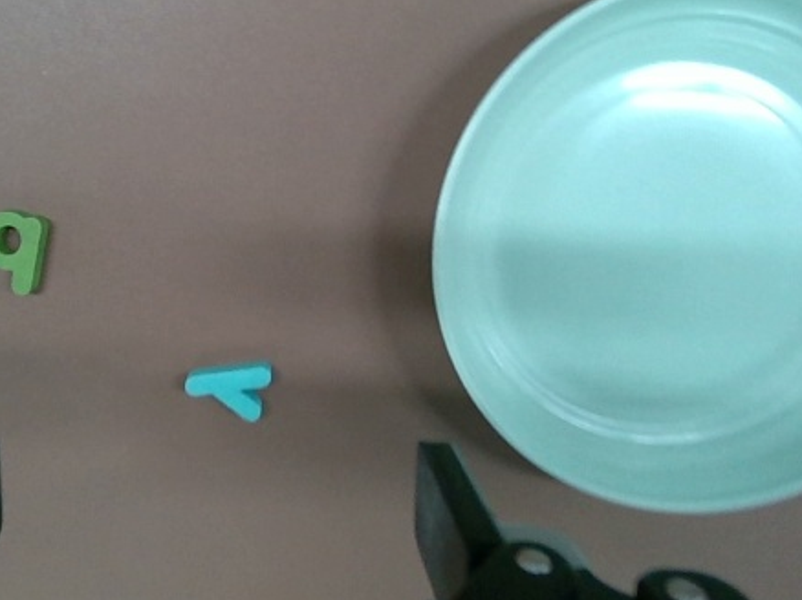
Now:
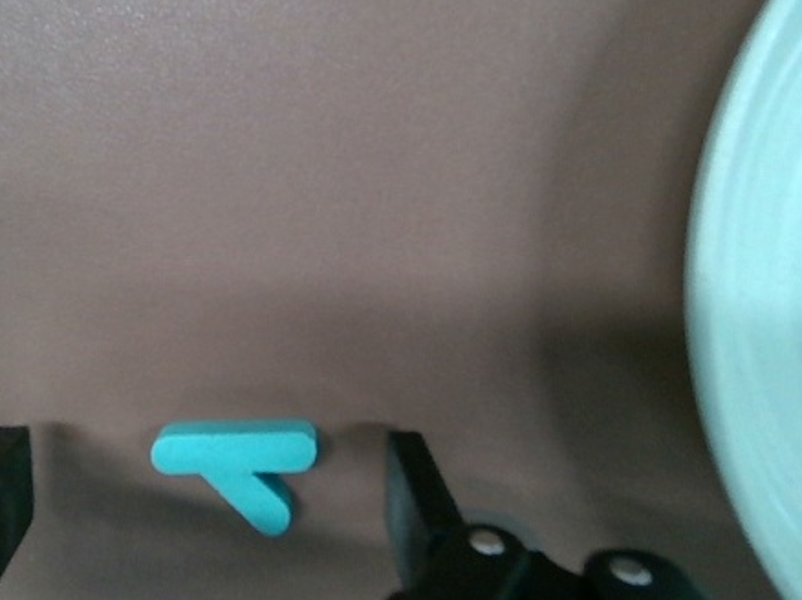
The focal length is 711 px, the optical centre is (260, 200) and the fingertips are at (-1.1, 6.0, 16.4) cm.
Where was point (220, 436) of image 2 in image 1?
[220, 373]
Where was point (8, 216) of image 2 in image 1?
[93, 270]
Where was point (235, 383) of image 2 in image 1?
[226, 345]
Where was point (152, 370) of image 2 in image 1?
[181, 342]
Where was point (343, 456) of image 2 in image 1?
[286, 376]
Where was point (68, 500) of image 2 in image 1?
[139, 416]
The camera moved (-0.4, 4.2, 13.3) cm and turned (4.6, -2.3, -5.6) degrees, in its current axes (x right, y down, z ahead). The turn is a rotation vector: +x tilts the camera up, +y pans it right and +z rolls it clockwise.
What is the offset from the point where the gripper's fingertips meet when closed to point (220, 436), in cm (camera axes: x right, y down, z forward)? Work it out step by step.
In image 1: (220, 373)
Lens distortion: small
With the camera's turn undone = (220, 373) rotated by (-4.6, 2.3, 5.6) degrees = (228, 431)
Disparity in x = 228 - 220 = 8 px, too small to triangulate
Depth by eye ≈ 15.0 cm
Right of the camera = (x - centre x) × depth / focal length = (220 - 260) × 15.0 / 711 = -0.8 cm
Down from the camera = (y - centre y) × depth / focal length = (436 - 200) × 15.0 / 711 = 5.0 cm
From the fingertips = (right, down, depth) - fingertips = (-0.8, 5.0, 15.0) - (-1.1, 6.0, 16.4) = (0.3, -1.0, -1.4) cm
Is that point where the fingertips would close? maybe
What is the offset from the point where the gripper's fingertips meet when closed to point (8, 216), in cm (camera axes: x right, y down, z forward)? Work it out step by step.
In image 1: (93, 270)
Lens distortion: small
With the camera's turn undone = (93, 270) rotated by (-4.6, 2.3, 5.6) degrees = (112, 312)
Disparity in x = 112 - 8 = 104 px
Pixels from centre = 112 - 260 = -148 px
Depth = (focal length × move right - pixels from centre × move ahead) / disparity = (711 × (-0.4) - (-148) × 13.3) / 104 = (-284.4 - (-1968.4)) / 104 = 1684 / 104 = 16.2 cm
Right of the camera = (x - centre x) × depth / focal length = (8 - 260) × 16.2 / 711 = -5.7 cm
Down from the camera = (y - centre y) × depth / focal length = (216 - 200) × 16.2 / 711 = 0.4 cm
From the fingertips = (right, down, depth) - fingertips = (-5.7, 0.4, 16.2) - (-1.1, 6.0, 16.4) = (-4.6, -5.6, -0.2) cm
Is that point where the fingertips would close? no
